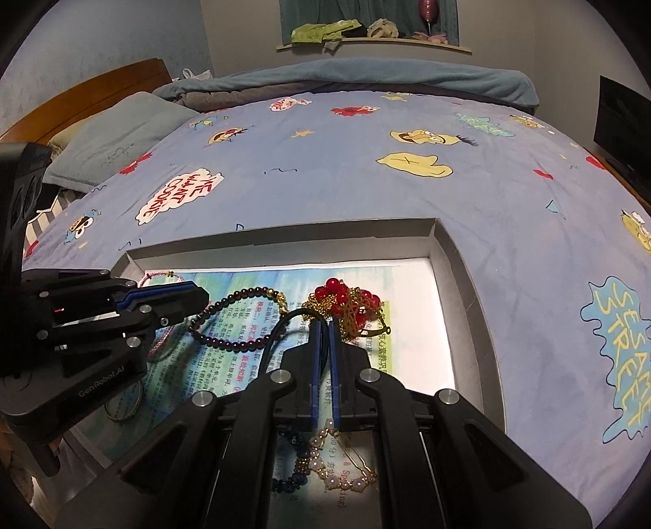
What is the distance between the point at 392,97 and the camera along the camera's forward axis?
686mm

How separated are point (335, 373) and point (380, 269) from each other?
3.99 inches

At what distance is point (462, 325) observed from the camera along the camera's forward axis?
0.371ft

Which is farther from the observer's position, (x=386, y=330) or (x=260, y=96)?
(x=260, y=96)

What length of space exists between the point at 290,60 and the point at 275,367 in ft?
7.660

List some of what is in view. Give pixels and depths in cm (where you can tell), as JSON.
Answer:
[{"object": "blue beaded bracelet", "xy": [293, 468]}, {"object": "shallow grey box", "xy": [464, 285], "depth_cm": 11.7}, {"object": "pearl strand", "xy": [342, 476]}]

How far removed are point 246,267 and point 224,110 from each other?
0.944 meters

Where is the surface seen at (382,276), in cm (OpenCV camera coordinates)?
(4.1, 0.6, 16.9)

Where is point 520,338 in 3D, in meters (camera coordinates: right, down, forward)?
(0.124, 0.045, 0.116)

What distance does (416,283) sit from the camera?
159mm

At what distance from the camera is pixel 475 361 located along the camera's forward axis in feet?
0.310

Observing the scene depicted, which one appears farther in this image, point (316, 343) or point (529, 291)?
point (529, 291)

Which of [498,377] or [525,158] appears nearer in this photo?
[498,377]

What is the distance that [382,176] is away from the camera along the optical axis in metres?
0.278

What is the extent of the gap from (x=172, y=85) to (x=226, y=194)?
1.273m

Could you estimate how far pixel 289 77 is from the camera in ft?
2.707

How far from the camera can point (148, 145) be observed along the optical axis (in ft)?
2.139

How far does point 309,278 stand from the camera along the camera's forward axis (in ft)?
0.582
